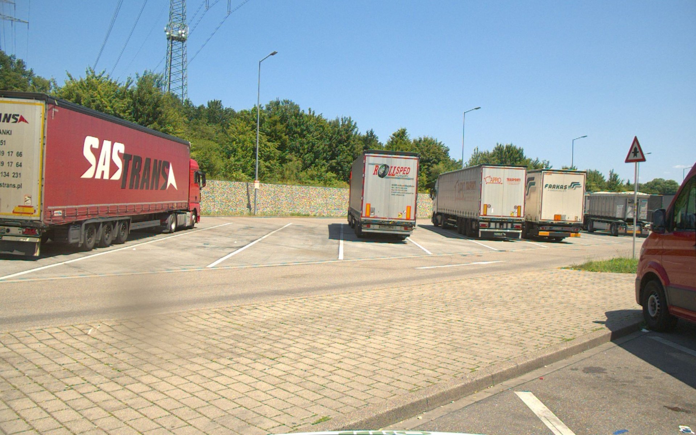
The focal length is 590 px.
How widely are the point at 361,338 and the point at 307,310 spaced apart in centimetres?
175

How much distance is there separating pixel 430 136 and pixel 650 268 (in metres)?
67.9

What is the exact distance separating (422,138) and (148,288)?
64.8 m

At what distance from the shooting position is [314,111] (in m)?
61.6

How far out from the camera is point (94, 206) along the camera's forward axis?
17.6 m

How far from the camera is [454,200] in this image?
39.3m

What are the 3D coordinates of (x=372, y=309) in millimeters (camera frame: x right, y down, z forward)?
(270, 1297, 8354)

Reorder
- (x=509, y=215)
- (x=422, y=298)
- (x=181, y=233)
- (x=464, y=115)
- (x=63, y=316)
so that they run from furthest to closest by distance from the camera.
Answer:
(x=464, y=115) > (x=509, y=215) > (x=181, y=233) > (x=422, y=298) > (x=63, y=316)

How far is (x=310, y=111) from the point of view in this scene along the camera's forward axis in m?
59.7

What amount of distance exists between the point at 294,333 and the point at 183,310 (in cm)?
226

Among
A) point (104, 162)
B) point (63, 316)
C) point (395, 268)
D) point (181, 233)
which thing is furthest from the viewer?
point (181, 233)

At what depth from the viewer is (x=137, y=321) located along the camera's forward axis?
273 inches

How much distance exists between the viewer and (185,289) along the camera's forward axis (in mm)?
10928

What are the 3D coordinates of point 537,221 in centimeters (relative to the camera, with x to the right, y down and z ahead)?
(1049, 40, 3331)

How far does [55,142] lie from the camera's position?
14.9 metres

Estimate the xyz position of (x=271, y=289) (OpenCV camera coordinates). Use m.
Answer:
(-1.56, 1.35, 11.08)

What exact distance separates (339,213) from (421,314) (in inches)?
1872

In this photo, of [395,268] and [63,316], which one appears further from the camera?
[395,268]

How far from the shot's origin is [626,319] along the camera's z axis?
8.34 meters

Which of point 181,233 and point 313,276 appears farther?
point 181,233

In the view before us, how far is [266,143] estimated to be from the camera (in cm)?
5353

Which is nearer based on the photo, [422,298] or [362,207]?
[422,298]

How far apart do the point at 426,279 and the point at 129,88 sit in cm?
3775
